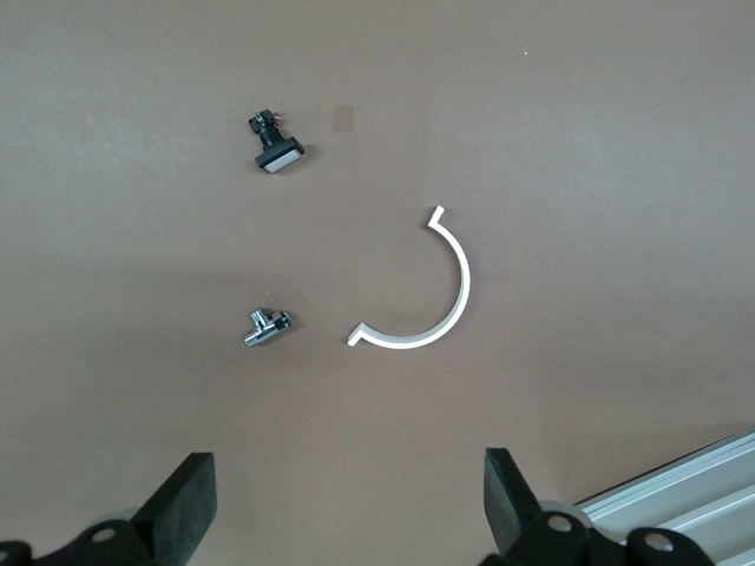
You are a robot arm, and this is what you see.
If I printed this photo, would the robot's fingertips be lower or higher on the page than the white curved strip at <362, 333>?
Lower
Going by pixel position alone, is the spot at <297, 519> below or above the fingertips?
Below
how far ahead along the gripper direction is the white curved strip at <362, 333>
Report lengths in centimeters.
38.7 centimeters
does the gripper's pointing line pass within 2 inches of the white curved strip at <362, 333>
Yes
